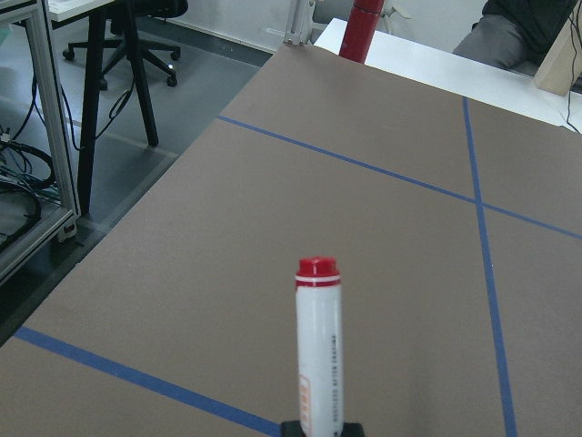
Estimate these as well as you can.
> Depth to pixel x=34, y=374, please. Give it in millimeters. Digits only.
309
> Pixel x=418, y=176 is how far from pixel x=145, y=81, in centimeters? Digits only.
146.3
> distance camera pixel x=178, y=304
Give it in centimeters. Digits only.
37.9
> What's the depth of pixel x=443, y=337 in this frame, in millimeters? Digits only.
414
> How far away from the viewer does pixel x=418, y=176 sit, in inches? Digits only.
24.6
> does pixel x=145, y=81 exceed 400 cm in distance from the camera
Nope
